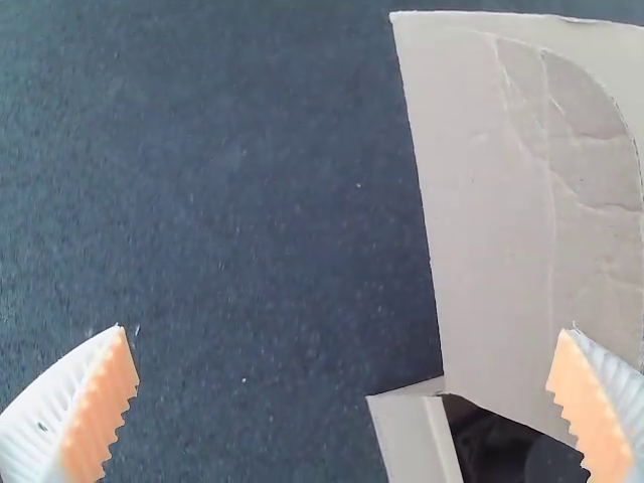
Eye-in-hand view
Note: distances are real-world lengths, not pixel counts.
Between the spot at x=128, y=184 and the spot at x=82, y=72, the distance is 84 millimeters.
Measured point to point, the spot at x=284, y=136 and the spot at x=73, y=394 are 215 millimeters apart.
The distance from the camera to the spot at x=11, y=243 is 243 millimeters.
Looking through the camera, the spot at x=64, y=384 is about 98 millimeters away.
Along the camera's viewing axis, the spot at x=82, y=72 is 276 millimeters out.
